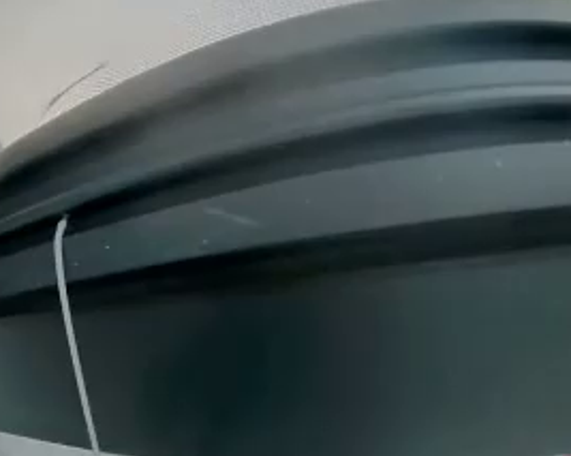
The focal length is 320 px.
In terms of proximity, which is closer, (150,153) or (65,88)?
(150,153)

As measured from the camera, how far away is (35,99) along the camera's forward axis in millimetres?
401

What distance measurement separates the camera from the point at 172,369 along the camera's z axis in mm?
93

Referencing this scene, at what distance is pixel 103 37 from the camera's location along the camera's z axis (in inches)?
15.31

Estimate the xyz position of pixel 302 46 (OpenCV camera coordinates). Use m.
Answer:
(0.007, -0.044, 0.083)

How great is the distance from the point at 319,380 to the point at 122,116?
93mm

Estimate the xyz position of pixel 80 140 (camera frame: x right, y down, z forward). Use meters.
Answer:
(-0.057, -0.029, 0.084)

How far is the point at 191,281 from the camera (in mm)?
93

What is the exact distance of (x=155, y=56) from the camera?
40.5 cm

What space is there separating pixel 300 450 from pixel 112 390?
0.240 ft

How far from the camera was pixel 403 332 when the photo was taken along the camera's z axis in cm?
8.9

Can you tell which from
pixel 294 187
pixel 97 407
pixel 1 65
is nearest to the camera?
pixel 294 187

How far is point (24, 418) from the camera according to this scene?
90 millimetres

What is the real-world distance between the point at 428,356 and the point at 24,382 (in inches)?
5.75

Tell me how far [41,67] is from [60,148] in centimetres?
47.0

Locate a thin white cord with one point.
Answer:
[71,343]

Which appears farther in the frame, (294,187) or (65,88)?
(65,88)

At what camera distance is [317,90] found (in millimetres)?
82
